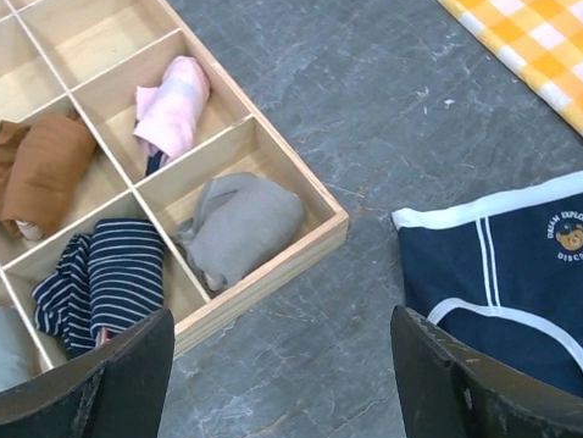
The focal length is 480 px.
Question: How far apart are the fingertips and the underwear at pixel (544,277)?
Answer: ~28.6 cm

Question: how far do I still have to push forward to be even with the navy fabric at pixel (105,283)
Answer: ~11.4 cm

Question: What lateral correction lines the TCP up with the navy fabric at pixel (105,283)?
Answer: 12.1 cm left

